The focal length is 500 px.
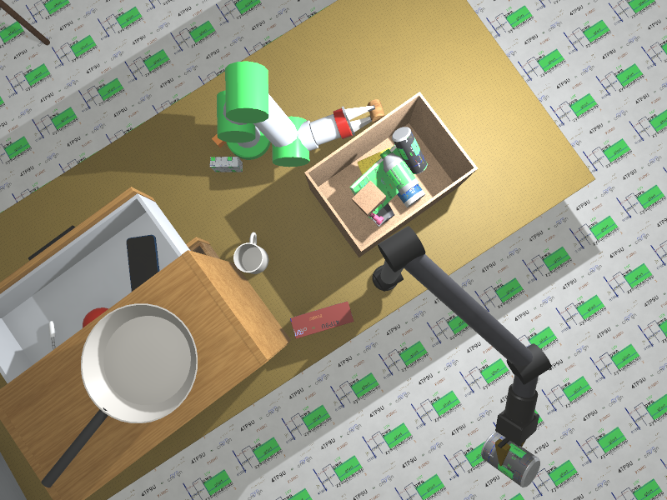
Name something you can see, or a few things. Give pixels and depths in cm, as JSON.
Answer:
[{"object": "can", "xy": [409, 150], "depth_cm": 130.2}, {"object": "box", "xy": [226, 164], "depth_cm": 148.3}, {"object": "bottle", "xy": [398, 172], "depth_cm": 132.4}]

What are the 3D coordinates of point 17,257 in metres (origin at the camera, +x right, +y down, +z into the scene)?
(-0.986, 0.025, 1.542)

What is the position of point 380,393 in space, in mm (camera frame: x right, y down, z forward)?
(212, 646, 2224)

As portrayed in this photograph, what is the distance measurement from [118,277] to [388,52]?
1.052 meters

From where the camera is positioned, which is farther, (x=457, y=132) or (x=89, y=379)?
(x=457, y=132)

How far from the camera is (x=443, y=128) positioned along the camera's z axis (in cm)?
133.0

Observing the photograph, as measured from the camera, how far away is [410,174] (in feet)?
4.365

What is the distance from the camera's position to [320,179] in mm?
1471

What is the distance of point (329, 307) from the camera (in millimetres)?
1407

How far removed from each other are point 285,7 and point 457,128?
4.340ft

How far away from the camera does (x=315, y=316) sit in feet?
4.614

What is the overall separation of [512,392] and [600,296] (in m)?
1.451

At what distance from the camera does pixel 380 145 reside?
1543mm

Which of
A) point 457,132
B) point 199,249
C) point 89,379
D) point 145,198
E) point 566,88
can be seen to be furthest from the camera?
point 566,88

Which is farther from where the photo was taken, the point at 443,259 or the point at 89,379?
the point at 443,259

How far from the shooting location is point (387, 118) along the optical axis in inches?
52.69

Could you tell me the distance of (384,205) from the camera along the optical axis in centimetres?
143.5

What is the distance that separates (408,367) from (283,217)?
1062 millimetres
